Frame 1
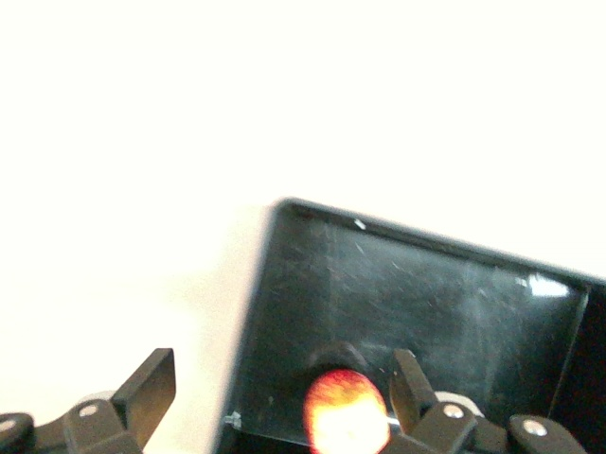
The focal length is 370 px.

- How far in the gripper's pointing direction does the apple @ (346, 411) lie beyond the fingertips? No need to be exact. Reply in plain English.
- The apple @ (346, 411): 118mm.
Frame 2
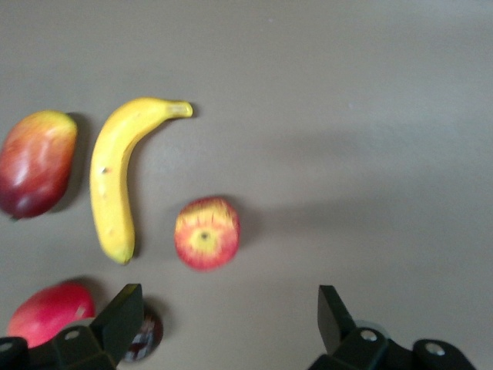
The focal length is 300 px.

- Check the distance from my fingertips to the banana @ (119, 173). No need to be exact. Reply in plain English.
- 209mm from the fingertips.
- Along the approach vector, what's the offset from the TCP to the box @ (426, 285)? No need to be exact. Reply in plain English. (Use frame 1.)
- It's 179mm.
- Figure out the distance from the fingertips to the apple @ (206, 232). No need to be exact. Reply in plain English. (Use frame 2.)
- Estimated at 129mm.
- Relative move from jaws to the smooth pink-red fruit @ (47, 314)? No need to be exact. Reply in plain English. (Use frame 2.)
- Estimate: 194mm left, 78mm down and 129mm forward.
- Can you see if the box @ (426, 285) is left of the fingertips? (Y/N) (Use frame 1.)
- N
